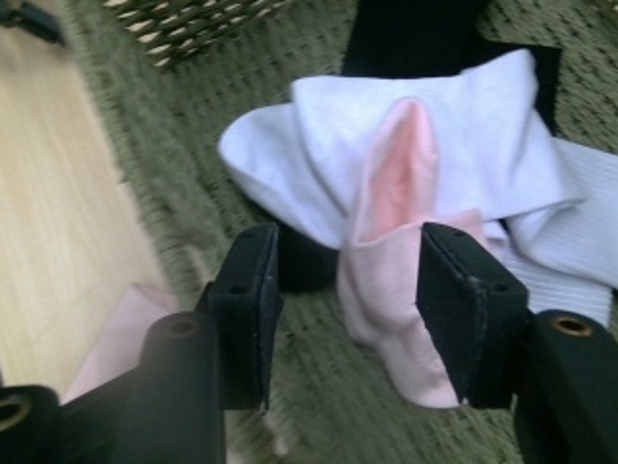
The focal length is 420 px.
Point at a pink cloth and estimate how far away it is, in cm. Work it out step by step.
Location: (393, 207)
Opposite edges: (390, 376), (433, 134)
Apparent size = sqrt((433 - 390)^2 + (376 - 134)^2) = 246 px
Actual size ≈ 11.3 cm
Distance from the camera = focal length * actual size / apparent size = 420 * 11.3 / 246 = 19.3 cm
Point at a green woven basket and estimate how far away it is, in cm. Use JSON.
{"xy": [186, 62], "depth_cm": 27.0}
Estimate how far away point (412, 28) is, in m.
0.237
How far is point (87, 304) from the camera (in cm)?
25.1
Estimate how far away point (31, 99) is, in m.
0.294
